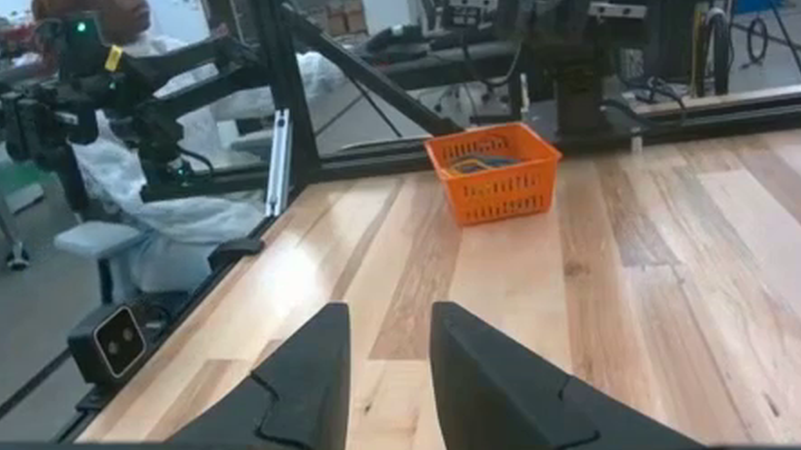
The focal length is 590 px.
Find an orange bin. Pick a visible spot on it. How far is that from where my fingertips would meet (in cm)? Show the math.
Where the fingertips would meet: at (393, 325), depth ~ 10.9 cm
Orange bin: at (503, 192), depth ~ 56.2 cm
Ahead = object depth - fingertip depth = 56.2 - 10.9 = 45.3 cm
Right of the fingertips ~ 14.9 cm
Down from the fingertips ~ -5.0 cm
Total distance = sqrt(ahead**2 + right**2 + down**2) = sqrt(45.3**2 + 14.9**2 + (-5.0)**2) = 47.9 cm
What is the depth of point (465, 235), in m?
0.560
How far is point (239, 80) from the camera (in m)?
0.778
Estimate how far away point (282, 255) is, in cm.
61.1
